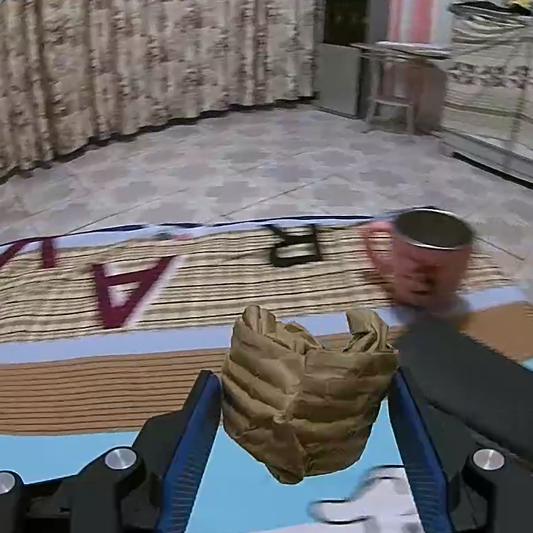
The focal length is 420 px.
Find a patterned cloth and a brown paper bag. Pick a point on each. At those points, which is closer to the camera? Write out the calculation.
Patterned cloth: pixel (3, 87), depth ≈ 156.0 cm
Brown paper bag: pixel (301, 403), depth ≈ 9.7 cm
Comparison: 9.7 < 156.0
Closer: brown paper bag
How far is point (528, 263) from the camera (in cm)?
134.3
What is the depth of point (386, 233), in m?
0.381
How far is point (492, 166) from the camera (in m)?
2.014
